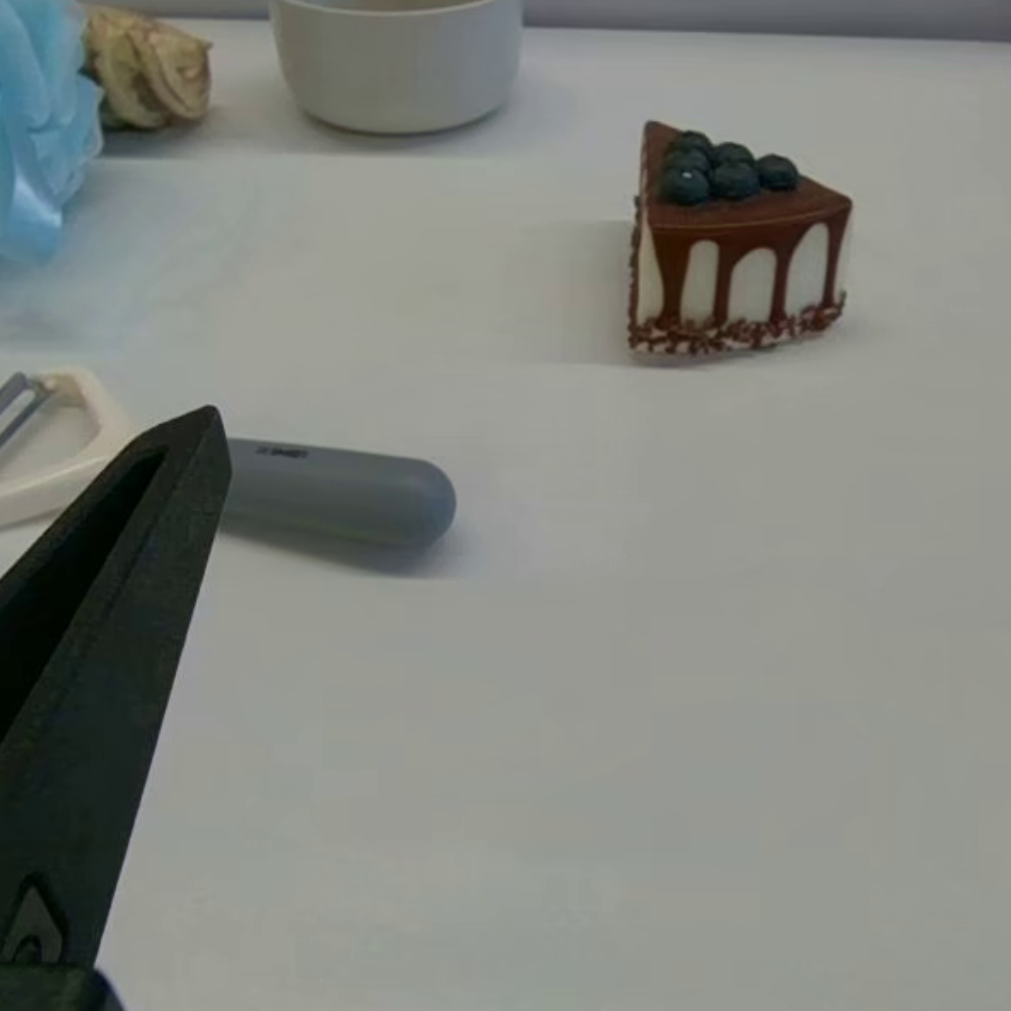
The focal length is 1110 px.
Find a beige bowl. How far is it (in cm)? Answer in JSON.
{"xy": [393, 75], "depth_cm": 46.3}
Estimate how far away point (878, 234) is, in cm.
43.9
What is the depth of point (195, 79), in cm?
47.1
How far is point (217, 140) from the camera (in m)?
0.498
